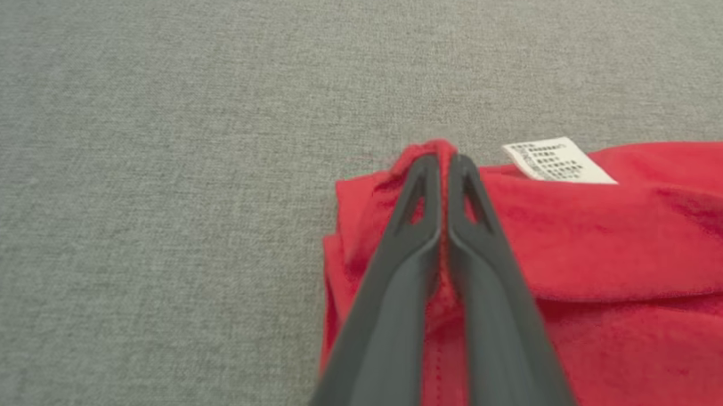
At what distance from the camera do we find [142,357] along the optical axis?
132 mm

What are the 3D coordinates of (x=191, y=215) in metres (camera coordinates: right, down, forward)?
(-0.055, 0.004, 0.154)

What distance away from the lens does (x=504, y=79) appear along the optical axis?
18.8 centimetres

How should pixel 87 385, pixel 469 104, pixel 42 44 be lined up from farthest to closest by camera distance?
pixel 42 44, pixel 469 104, pixel 87 385

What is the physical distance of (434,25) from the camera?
21.3 cm

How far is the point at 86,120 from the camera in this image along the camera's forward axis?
178mm

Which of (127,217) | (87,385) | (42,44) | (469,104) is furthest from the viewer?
(42,44)

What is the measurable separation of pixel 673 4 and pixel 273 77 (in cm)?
24.5

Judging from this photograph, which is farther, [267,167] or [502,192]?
[267,167]

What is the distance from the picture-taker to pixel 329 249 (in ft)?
0.467

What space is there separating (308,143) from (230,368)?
0.258 ft

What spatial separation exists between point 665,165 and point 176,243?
17.4 centimetres

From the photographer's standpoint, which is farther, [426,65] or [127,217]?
[426,65]

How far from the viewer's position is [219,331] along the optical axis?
0.135m

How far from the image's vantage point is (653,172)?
15.0cm

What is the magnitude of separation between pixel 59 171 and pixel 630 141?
216mm

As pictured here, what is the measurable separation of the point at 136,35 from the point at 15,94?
0.174 feet

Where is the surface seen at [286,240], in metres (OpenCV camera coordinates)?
(-0.023, 0.012, 0.148)

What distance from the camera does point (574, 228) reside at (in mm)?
133

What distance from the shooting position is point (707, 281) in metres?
0.121

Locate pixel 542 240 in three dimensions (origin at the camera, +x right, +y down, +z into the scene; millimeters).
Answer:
(57, 12, 133)

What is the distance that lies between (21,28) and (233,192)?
150 millimetres

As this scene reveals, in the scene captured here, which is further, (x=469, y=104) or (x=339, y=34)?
(x=339, y=34)
